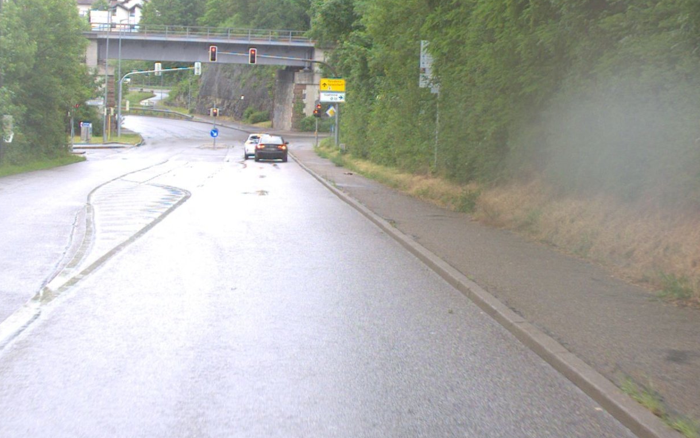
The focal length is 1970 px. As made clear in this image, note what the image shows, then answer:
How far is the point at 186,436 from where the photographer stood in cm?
990

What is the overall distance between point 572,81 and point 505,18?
3.33 meters

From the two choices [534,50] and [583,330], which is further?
[534,50]

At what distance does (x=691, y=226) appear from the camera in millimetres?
21955

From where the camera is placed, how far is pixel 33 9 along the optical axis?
79428 mm

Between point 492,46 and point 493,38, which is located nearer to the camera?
point 493,38

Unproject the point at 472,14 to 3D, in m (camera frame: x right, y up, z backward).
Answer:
(2.80, 4.63, -44.97)

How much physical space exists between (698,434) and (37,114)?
7170cm

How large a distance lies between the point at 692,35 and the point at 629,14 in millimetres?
7214

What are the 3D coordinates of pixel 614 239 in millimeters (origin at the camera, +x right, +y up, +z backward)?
(3321, -263, -24833)

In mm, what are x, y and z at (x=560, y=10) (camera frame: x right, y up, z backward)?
(3671, 3602, -34305)

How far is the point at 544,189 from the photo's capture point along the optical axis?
116 ft

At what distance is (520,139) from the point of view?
39170mm

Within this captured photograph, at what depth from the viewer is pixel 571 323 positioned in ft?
49.8

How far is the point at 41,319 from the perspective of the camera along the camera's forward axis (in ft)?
51.3

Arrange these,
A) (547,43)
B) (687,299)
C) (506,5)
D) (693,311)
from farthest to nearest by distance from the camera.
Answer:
1. (506,5)
2. (547,43)
3. (687,299)
4. (693,311)

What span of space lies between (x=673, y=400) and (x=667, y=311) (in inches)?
254

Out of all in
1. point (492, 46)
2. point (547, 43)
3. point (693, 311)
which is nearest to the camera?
point (693, 311)

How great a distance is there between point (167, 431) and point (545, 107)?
27375 millimetres

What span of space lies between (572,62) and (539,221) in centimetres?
404

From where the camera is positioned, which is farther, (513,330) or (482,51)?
(482,51)

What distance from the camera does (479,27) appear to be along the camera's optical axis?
45.0 m

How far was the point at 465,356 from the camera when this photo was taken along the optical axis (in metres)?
13.5
